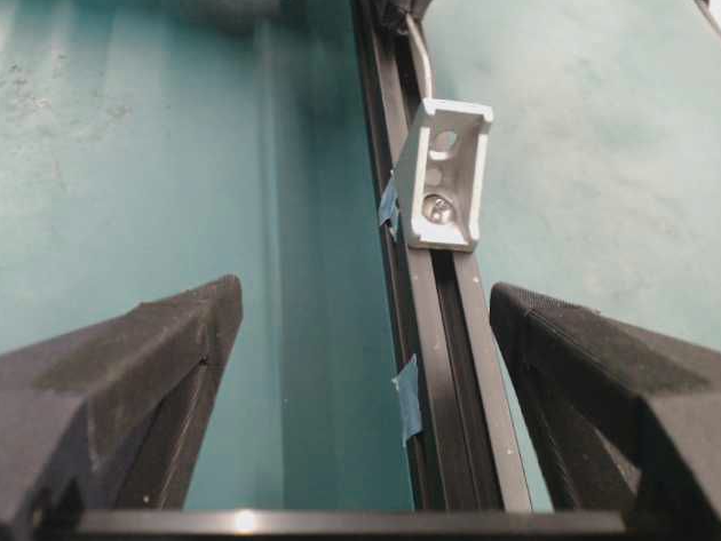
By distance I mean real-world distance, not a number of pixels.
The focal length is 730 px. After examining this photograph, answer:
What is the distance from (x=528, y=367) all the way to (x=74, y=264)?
13.0 centimetres

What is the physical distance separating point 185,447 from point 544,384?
6.9cm

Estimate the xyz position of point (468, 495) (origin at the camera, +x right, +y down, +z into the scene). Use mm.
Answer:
(22, 47, 151)

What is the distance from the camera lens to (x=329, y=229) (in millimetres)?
235

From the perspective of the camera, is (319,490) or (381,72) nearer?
(319,490)

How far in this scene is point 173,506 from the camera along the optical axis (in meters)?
0.12

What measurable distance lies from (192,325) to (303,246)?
10.3 centimetres

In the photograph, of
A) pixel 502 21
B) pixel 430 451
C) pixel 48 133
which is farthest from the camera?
pixel 502 21

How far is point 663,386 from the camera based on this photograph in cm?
9.8

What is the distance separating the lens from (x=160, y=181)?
23.1 centimetres

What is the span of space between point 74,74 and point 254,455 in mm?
152

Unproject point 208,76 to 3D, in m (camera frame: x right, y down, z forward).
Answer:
(-0.056, -0.072, 0.268)

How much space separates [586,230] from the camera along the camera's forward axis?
0.27 meters

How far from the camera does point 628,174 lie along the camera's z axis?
0.957 ft

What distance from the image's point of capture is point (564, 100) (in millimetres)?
314

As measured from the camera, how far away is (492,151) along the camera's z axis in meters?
0.28

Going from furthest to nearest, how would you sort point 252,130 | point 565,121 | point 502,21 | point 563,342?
point 502,21
point 565,121
point 252,130
point 563,342

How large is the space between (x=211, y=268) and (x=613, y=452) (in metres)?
0.13

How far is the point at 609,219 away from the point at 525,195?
0.108ft

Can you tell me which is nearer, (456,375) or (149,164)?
(456,375)

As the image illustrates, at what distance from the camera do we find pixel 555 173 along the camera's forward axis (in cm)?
28.2

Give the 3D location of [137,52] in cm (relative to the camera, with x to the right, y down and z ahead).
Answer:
(-8.2, -8.1, 26.7)
